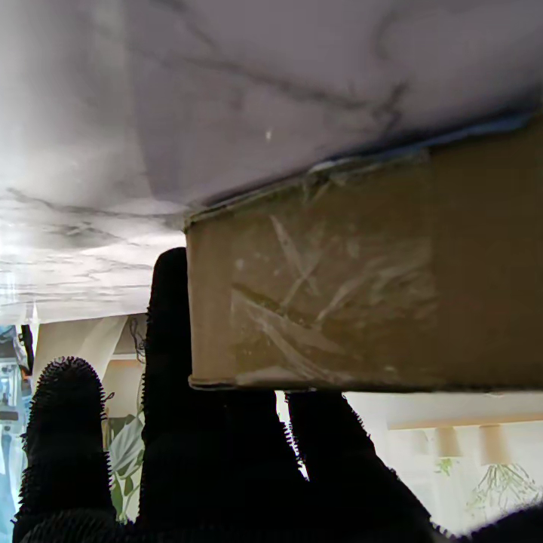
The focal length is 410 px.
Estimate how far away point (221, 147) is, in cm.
7.2
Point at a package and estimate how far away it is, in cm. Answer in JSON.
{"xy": [381, 272], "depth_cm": 6.9}
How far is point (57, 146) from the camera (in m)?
0.067
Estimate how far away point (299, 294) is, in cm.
7.8
